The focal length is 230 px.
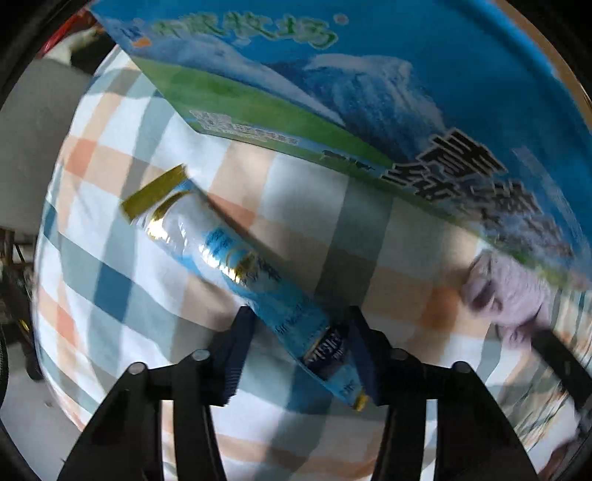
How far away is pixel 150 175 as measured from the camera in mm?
123

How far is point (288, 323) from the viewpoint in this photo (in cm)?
10.5

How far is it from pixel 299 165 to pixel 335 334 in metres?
0.094

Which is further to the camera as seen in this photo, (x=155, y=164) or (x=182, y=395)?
(x=155, y=164)

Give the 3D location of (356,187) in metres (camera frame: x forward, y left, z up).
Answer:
(0.124, -0.036, 0.034)

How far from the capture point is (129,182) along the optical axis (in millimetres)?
123

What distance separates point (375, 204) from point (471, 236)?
78 mm

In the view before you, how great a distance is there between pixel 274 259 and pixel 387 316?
0.252 feet

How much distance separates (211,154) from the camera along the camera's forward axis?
0.123m

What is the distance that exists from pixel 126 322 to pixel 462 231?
24.0cm

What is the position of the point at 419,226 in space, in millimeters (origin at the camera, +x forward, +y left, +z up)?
(125, -77, 13)

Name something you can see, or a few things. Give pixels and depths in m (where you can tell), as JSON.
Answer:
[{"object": "grey chair", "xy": [33, 148]}, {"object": "checked cloth", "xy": [122, 296], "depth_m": 0.120}]

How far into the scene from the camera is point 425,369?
63 millimetres

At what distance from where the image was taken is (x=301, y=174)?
0.123m

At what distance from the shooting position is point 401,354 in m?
0.072

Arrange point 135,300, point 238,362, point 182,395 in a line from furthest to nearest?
point 135,300
point 238,362
point 182,395

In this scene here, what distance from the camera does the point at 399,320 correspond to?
12.7cm

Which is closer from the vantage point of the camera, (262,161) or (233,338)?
(233,338)
